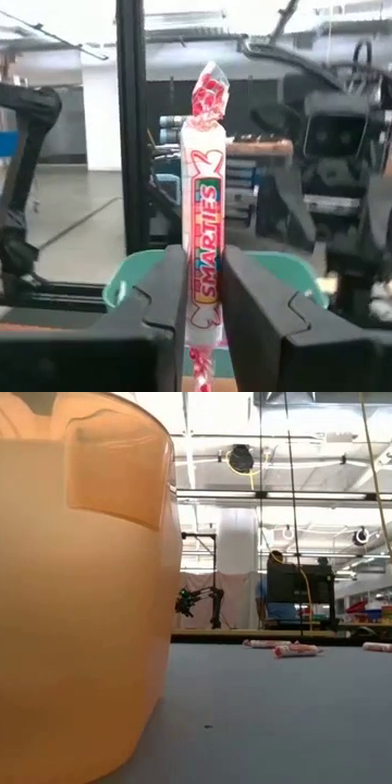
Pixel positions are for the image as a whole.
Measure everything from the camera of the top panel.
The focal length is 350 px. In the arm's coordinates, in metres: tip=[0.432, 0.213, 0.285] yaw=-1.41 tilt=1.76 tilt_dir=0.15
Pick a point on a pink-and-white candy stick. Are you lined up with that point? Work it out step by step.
Pink-and-white candy stick: at (207, 186)
Where the gripper would land, going straight down: (208, 257)
Error right in the picture ≈ 0.000 m
Error up in the picture ≈ -0.006 m (measured parallel to the ground, though from here the point appears above the landing spot)
Picture right, in the arm's axes = (cos(yaw), sin(yaw)) = (cos(-1.41), sin(-1.41)) = (0.160, -0.987)
Picture up, in the arm's axes = (-sin(yaw), cos(yaw)) = (0.987, 0.160)
Move = error right × picture right + error up × picture up = 0.000 × (0.160, -0.987) + (-0.006) × (0.987, 0.160) = (-0.006, -0.001) m
Target = tip + move = (0.432, 0.213) + (-0.006, -0.001) = (0.426, 0.212) m
Distance to move = √((-0.006)² + (-0.001)²) = 0.006 m
Lined up (within 0.02 m)? 0.006 < 0.02, so yes
